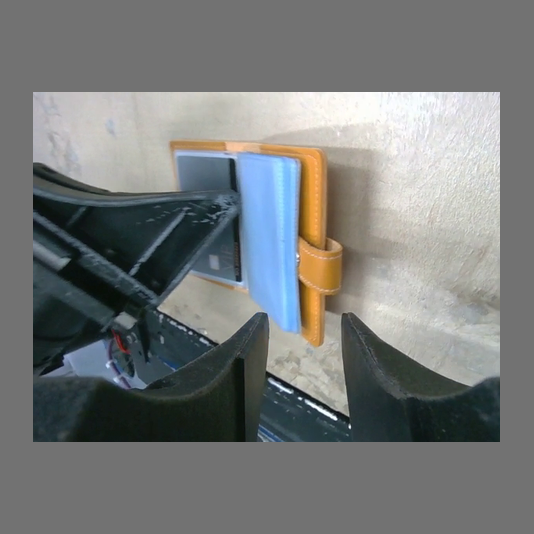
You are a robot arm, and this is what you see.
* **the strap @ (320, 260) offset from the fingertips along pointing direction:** 3 centimeters
